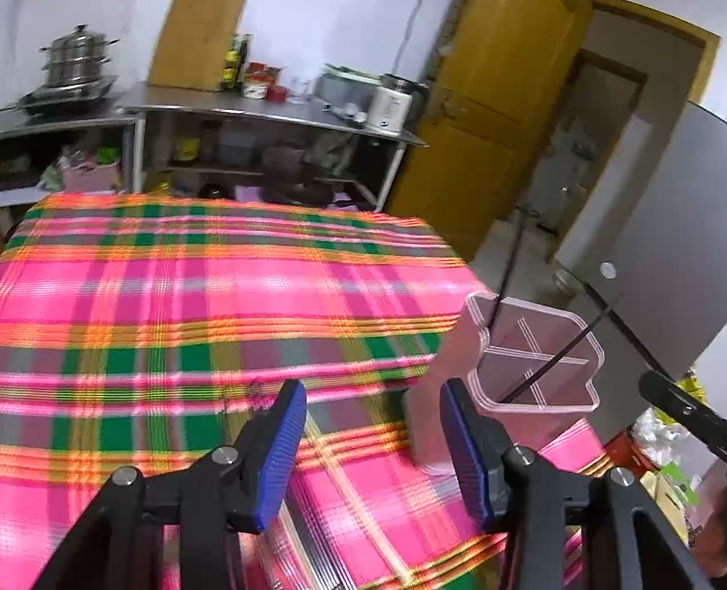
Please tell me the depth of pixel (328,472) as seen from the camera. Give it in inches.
10.5 inches from the camera.
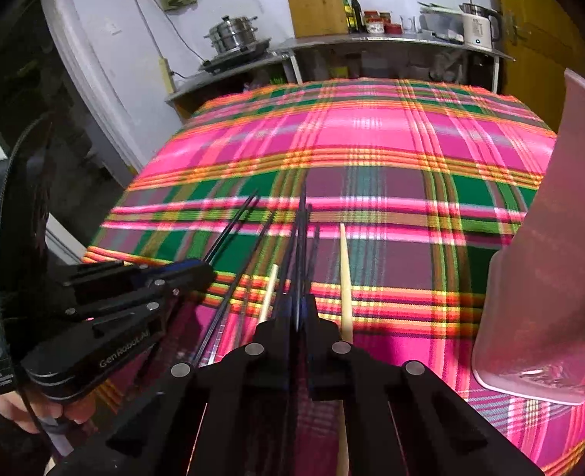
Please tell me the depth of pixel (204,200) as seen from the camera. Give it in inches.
9.5 inches from the camera.
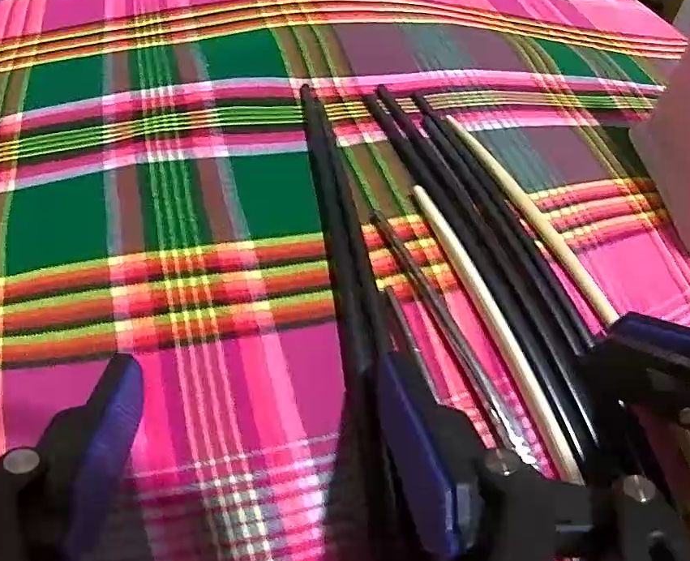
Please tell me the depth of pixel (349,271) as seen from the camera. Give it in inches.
5.9 inches from the camera.
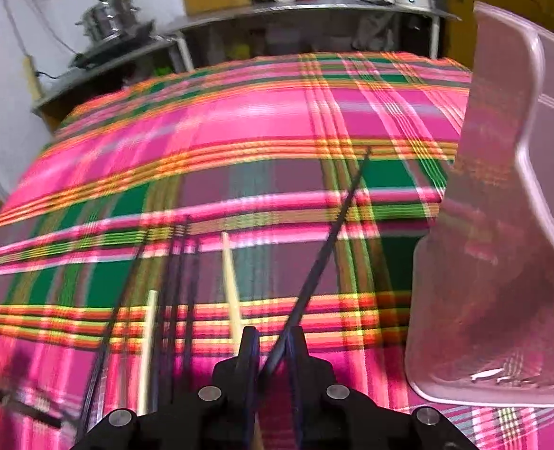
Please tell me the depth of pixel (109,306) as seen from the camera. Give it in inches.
6.4 inches from the camera.
